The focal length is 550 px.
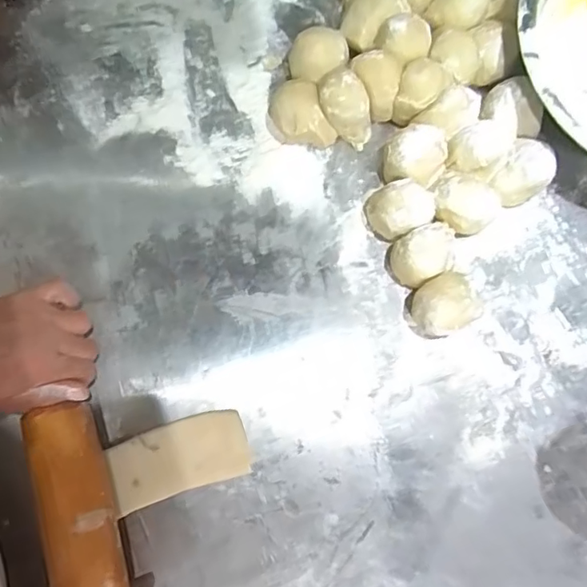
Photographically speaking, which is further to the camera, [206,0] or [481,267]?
[206,0]

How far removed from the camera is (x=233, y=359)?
491 mm

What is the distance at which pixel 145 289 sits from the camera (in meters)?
0.502

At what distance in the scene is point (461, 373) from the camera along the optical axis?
0.492 meters

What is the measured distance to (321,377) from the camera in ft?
1.604

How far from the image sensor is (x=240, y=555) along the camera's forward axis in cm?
46.1

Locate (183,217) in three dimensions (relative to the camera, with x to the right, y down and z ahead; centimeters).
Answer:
(-10.3, -7.1, 51.1)

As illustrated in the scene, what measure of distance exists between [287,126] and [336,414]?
0.261 m

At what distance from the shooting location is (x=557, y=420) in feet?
1.594

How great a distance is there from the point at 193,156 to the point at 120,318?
169 millimetres

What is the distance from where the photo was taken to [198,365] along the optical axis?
1.606 ft

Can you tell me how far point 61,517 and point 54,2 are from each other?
48.9 centimetres

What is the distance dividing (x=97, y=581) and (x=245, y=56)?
18.94 inches

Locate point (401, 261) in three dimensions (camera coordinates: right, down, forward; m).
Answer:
(0.093, -0.028, 0.474)

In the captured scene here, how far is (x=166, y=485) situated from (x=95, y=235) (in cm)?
23.3

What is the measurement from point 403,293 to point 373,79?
0.194 m

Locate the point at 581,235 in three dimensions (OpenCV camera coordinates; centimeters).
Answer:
(27.2, -5.5, 51.7)

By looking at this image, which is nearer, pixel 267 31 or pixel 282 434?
pixel 282 434

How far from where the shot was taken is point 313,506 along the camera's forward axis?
0.466 meters

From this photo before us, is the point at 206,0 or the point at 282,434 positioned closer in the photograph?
the point at 282,434

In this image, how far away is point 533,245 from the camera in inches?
20.24
